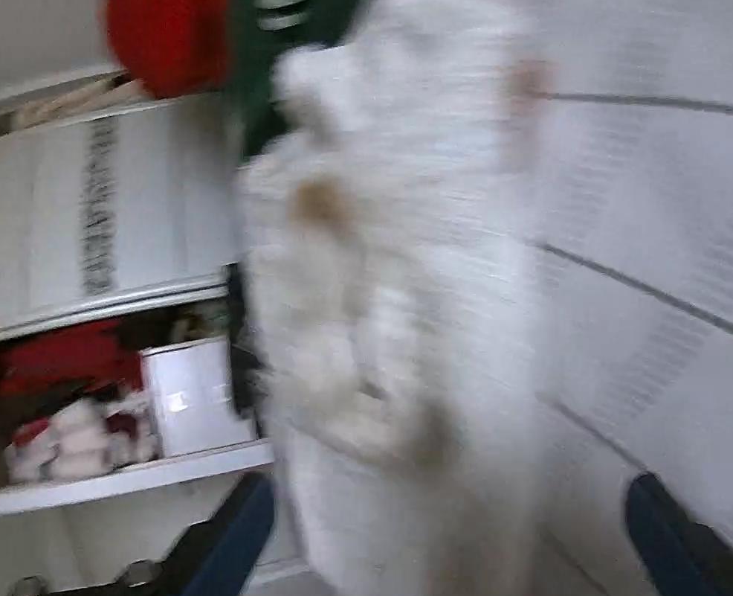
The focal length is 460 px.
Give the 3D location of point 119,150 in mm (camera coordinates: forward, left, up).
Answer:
(1739, 1093, 645)

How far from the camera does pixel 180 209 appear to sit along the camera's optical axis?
1787 mm

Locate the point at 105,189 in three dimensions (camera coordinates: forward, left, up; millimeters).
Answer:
(1695, 1115, 469)

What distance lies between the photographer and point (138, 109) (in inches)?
70.43

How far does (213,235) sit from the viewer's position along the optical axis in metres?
1.815

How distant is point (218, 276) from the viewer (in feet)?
5.896

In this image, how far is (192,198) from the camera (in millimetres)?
1808

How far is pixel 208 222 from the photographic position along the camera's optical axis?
71.45 inches

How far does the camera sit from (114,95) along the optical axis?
5.780 feet

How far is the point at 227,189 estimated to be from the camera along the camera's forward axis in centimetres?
185.8

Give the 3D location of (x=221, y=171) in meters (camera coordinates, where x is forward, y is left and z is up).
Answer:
(1.862, 0.630, 0.537)

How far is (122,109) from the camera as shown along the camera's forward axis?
69.46 inches
